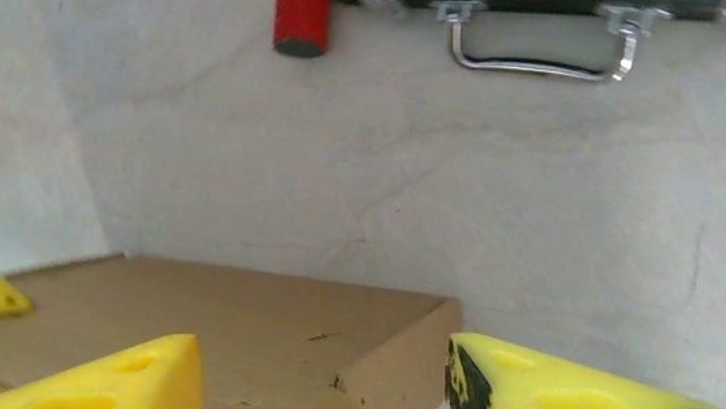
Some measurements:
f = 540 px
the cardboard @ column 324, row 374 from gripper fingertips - 4.5 inches
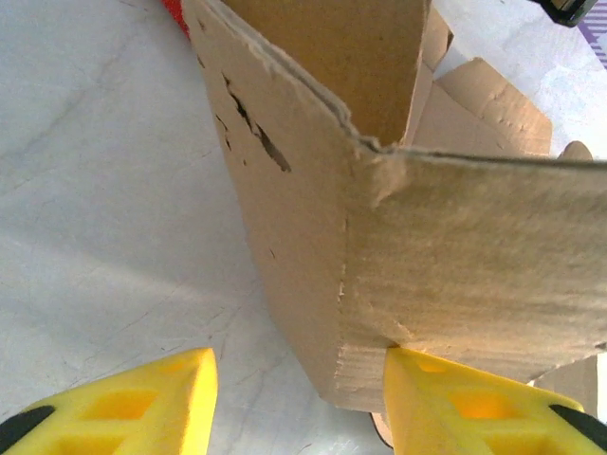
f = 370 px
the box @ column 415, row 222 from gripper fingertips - 2.1 inches
